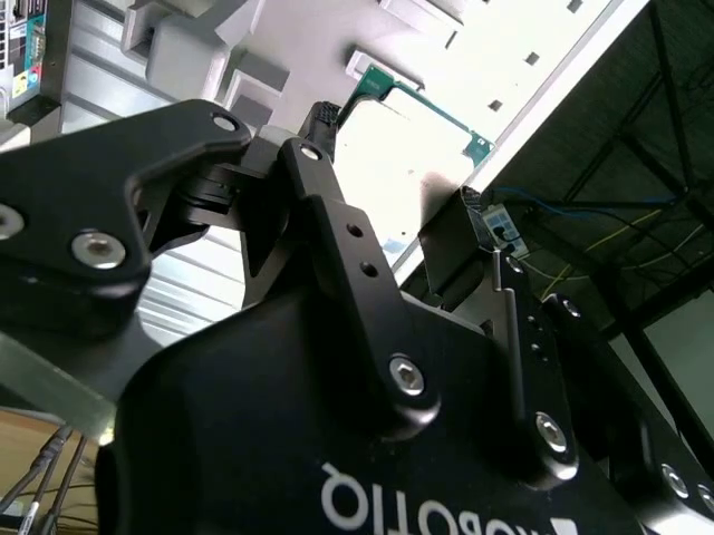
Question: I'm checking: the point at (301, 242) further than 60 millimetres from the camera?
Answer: yes

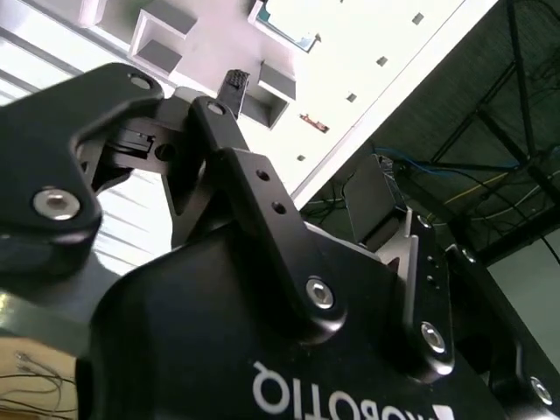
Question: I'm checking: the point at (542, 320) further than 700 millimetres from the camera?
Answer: yes

